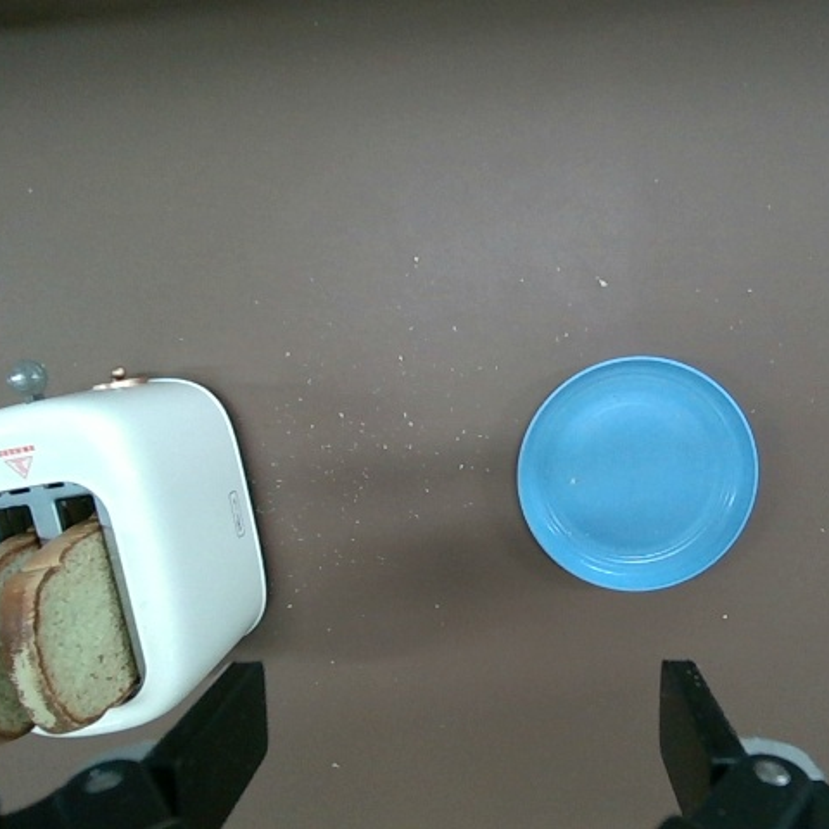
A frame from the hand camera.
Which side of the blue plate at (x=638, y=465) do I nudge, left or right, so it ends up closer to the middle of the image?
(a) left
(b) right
b
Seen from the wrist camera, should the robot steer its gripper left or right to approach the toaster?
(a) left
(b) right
a
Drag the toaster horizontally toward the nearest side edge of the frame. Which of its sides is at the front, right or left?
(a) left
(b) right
a
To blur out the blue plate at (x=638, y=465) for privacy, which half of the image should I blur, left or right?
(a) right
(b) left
a
